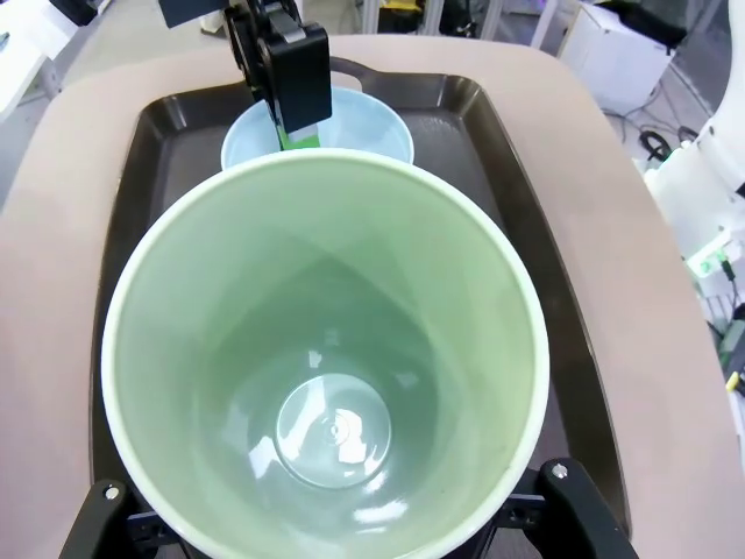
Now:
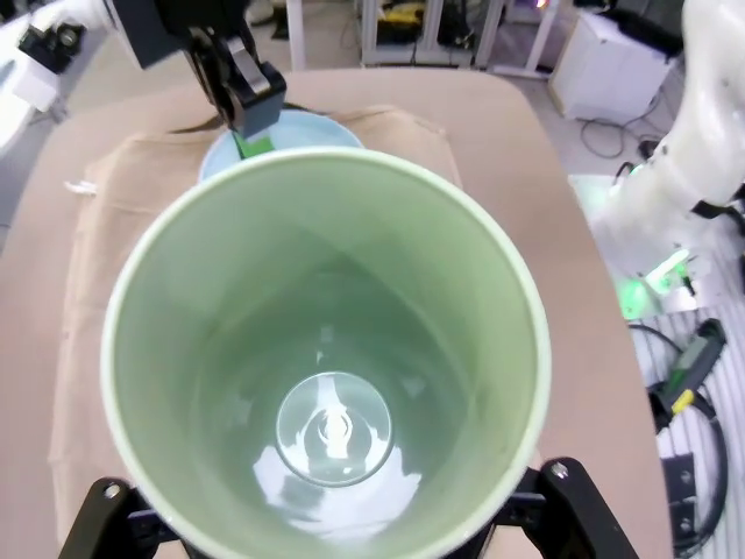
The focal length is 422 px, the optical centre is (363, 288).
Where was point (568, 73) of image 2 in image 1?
[570, 64]
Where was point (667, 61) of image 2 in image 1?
[668, 52]
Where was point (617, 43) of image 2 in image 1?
[620, 33]
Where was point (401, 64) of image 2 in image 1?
hidden
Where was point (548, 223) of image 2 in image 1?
[618, 199]
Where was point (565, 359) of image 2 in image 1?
[652, 341]
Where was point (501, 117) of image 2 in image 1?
[554, 91]
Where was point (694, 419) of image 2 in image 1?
[736, 403]
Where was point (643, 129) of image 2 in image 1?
[643, 120]
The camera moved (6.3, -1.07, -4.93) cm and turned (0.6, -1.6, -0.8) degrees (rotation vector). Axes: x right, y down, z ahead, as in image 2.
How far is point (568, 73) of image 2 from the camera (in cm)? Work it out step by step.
Match in image 1: (570, 64)
Lens distortion: too large to triangulate
Depth ≈ 166.5 cm
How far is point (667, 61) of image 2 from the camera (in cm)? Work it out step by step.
Match in image 1: (668, 52)
Lens distortion: too large to triangulate
Depth ≈ 138.1 cm
